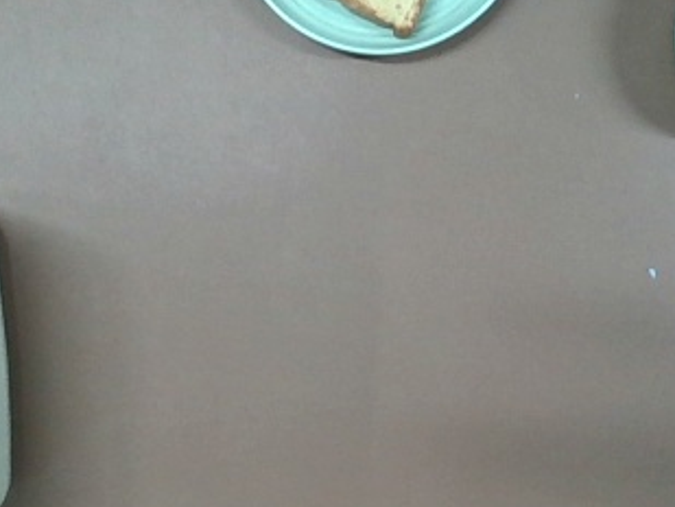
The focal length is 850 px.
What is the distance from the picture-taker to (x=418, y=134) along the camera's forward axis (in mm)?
598

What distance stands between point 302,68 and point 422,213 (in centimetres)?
12.9

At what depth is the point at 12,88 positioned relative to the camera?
615 mm

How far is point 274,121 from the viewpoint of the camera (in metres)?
0.604

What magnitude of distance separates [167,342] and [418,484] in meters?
0.214

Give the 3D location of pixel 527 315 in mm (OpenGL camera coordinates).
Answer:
(135, -45, -602)

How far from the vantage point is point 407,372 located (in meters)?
0.611

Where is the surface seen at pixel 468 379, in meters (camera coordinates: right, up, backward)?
(0.095, -0.091, -0.608)

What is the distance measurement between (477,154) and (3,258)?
351mm

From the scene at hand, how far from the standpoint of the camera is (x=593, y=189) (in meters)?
0.593

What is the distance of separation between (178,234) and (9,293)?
13.5 cm

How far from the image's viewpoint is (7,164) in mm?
619

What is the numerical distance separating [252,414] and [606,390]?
25.8 cm

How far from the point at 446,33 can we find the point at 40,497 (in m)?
0.452

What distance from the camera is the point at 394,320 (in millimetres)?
609

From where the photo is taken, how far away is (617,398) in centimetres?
60.2

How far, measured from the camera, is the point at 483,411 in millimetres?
609

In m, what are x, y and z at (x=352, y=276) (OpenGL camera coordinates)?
(0.011, -0.017, -0.609)
